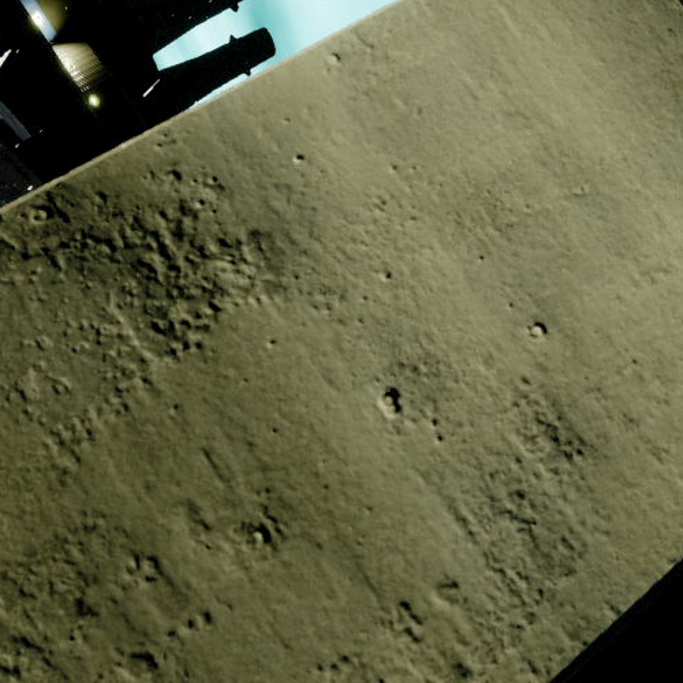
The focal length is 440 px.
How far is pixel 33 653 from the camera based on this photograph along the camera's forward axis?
491mm

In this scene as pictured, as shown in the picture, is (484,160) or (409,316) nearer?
(409,316)

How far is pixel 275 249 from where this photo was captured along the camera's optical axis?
62cm

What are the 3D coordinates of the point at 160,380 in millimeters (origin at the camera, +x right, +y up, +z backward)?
(-231, -52, -572)

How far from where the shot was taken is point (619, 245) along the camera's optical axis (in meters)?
0.65

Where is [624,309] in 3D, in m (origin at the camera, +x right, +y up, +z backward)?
(0.42, 0.05, -0.63)

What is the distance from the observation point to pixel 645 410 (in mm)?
591

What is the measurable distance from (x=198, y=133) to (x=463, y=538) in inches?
26.3

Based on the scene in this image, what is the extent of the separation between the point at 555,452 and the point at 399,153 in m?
0.48

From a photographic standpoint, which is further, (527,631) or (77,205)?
(77,205)

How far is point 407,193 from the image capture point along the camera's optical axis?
654 millimetres

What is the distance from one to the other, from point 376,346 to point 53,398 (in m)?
0.41

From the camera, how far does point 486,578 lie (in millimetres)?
529

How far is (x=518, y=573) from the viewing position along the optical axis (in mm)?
532

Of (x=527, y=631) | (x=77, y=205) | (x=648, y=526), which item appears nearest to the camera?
(x=527, y=631)

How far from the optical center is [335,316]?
60 centimetres

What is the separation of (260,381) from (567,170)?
22.1 inches

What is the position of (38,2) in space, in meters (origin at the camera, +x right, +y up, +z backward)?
(-20.47, 22.92, -32.93)

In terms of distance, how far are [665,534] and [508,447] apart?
0.24m

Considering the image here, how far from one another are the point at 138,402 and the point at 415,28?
0.70 m

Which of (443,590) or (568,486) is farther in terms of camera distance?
(568,486)

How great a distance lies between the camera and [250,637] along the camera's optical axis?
50cm

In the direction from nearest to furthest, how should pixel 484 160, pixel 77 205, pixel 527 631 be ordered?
pixel 527 631, pixel 77 205, pixel 484 160
